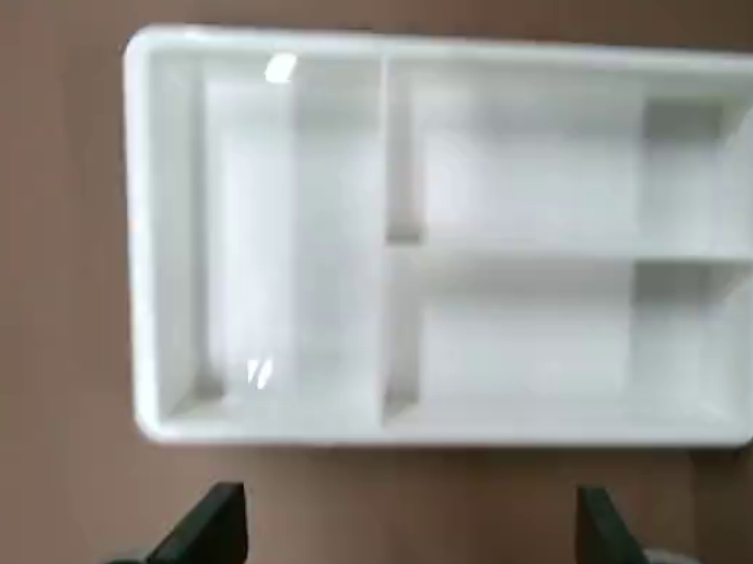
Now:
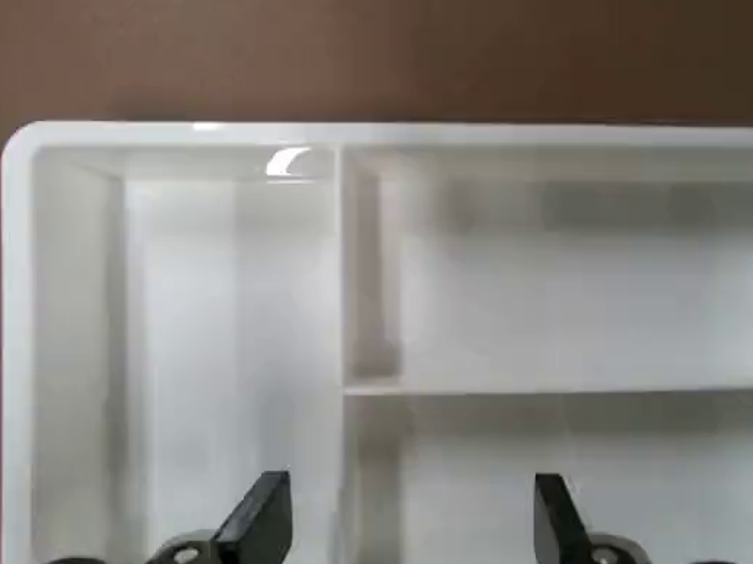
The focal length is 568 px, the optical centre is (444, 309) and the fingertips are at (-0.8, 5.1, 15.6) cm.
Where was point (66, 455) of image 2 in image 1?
[171, 302]
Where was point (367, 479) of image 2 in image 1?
[397, 321]
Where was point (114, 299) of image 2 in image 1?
[198, 176]
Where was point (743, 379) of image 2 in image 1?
[687, 253]
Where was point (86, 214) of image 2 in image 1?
[181, 107]
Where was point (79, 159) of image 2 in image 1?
[177, 61]
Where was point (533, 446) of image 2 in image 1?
[525, 305]
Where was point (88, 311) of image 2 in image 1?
[182, 188]
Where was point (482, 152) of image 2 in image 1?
[497, 65]
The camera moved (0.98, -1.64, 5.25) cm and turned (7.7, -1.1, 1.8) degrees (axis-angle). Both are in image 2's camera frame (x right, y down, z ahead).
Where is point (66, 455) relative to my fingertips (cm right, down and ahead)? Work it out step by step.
Same point in image 1: (171, 302)
Lens distortion: small
Corrected for the turn = (171, 302) rotated by (-7.7, 1.1, -1.8) degrees = (183, 387)
Shift in x = 183 - 66 = 117 px
Pixels from centre = 183 - 444 = -261 px
Depth = (focal length * move right - pixels from centre * move ahead) / shift = (568 * 0.98 - (-261) * 5.25) / 117 = (556.64 - (-1370.25)) / 117 = 1926.89 / 117 = 16.5 cm
Right of the camera = (x - centre x) * depth / focal length = (66 - 444) * 16.5 / 568 = -11.0 cm
Down from the camera = (y - centre y) * depth / focal length = (455 - 309) * 16.5 / 568 = 4.2 cm
Offset = (right, down, depth) - fingertips = (-11.0, 4.2, 16.5) - (-0.8, 5.1, 15.6) = (-10.2, -0.9, 0.9) cm
Between the fingers? no
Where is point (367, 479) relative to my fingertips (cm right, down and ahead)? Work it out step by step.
Same point in image 1: (397, 321)
Lens distortion: small
Corrected for the turn = (397, 321) rotated by (-7.7, 1.1, -1.8) degrees = (409, 399)
Shift in y = 399 - 479 = -80 px
Pixels from centre = 399 - 309 = 90 px
Depth = (focal length * move down - pixels from centre * move ahead) / shift = (568 * (-1.64) - 90 * 5.25) / (-80) = (-931.52 - 472.5) / (-80) = -1404.02 / (-80) = 17.6 cm
Right of the camera = (x - centre x) * depth / focal length = (367 - 444) * 17.6 / 568 = -2.4 cm
Down from the camera = (y - centre y) * depth / focal length = (479 - 309) * 17.6 / 568 = 5.3 cm
Offset = (right, down, depth) - fingertips = (-2.4, 5.3, 17.6) - (-0.8, 5.1, 15.6) = (-1.6, 0.2, 2.0) cm
Between the fingers? no
